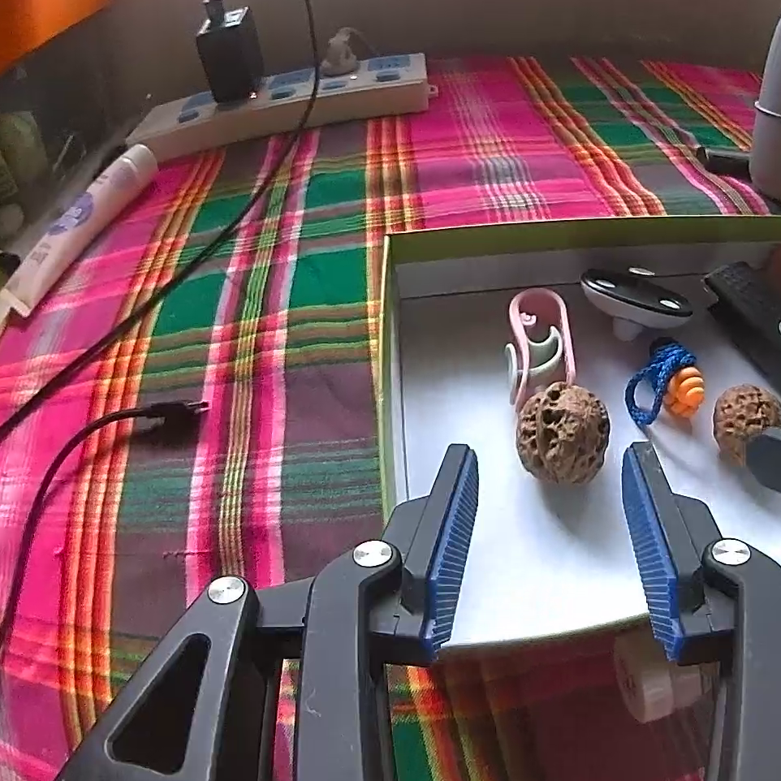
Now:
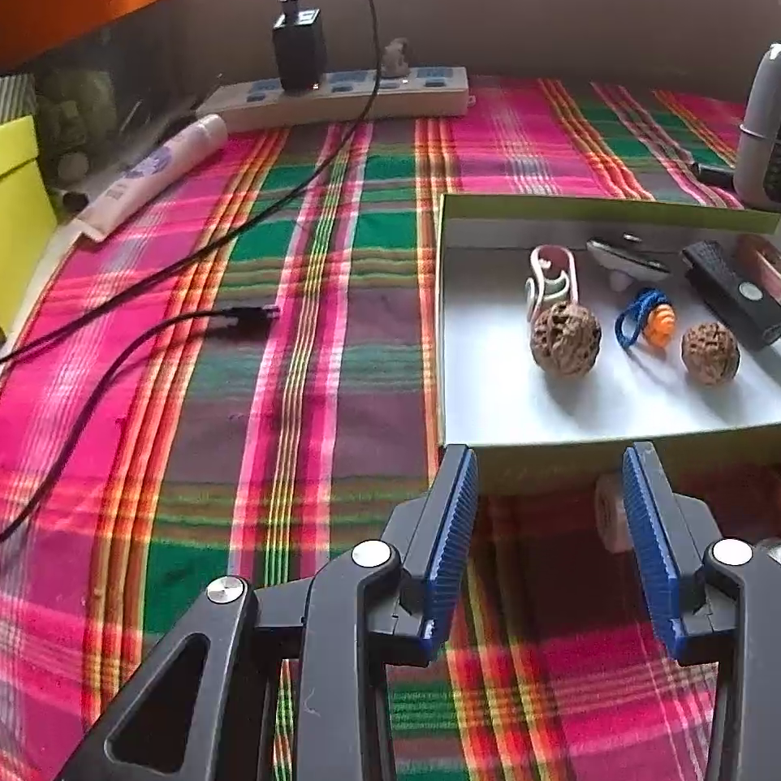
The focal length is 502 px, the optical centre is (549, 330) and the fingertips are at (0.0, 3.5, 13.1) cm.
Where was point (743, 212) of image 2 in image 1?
[771, 217]
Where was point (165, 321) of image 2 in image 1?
[89, 424]
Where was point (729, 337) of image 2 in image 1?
[774, 405]
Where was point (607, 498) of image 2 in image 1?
[627, 660]
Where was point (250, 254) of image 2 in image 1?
[175, 324]
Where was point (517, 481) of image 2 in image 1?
[516, 647]
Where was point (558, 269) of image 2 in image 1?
[546, 326]
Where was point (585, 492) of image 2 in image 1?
[601, 647]
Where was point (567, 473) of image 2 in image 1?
[576, 638]
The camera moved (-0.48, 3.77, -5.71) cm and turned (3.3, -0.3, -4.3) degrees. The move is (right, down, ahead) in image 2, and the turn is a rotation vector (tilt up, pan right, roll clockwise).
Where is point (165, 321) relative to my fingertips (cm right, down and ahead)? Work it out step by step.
Same point in image 1: (89, 424)
Lens distortion: too large to triangulate
Estimated depth: about 19.4 cm
Right of the camera: about -18.9 cm
Down from the camera: about -0.4 cm
Offset = (right, down, depth) - fingertips = (-18.9, -0.4, 19.4) - (0.0, 3.5, 13.1) = (-18.9, -3.9, 6.3) cm
Would the fingertips close on that exact spot? no
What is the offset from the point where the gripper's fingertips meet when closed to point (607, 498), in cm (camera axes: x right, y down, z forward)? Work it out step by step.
Same point in image 1: (627, 660)
Lens distortion: too large to triangulate
Estimated depth: about 15.6 cm
Right of the camera: about 1.9 cm
Down from the camera: about 5.5 cm
Offset = (right, down, depth) - fingertips = (1.9, 5.5, 15.6) - (0.0, 3.5, 13.1) = (1.9, 2.0, 2.5) cm
Would the fingertips close on that exact spot? no
